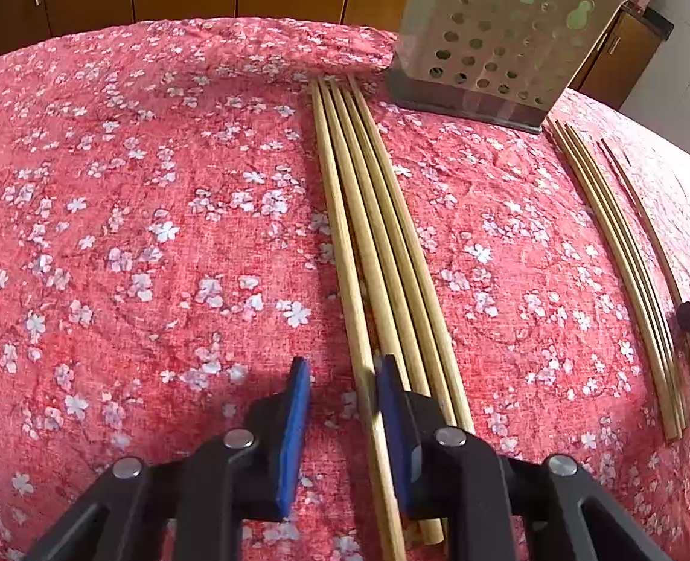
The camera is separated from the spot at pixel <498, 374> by 5.6 in.
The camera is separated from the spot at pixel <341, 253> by 6.1 in.
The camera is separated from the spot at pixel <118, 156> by 6.5 in.
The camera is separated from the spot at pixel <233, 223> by 6.2 in.
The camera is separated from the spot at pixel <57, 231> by 5.4 in.
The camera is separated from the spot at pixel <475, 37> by 7.2 in.
